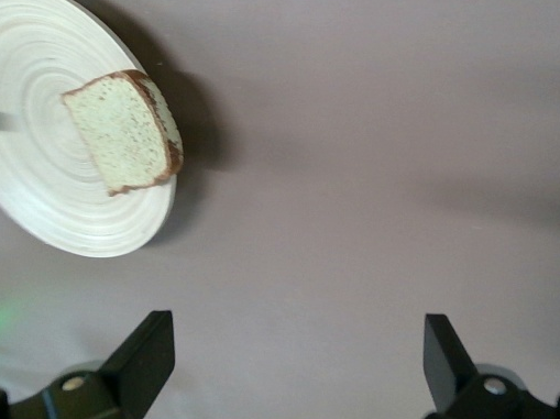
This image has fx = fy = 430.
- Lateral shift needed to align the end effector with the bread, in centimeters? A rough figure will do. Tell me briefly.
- Roughly 18 cm left for the bread.
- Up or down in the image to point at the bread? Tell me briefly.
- Up from the camera's view.
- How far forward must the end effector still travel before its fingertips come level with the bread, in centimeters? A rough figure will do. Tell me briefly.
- 24 cm forward.
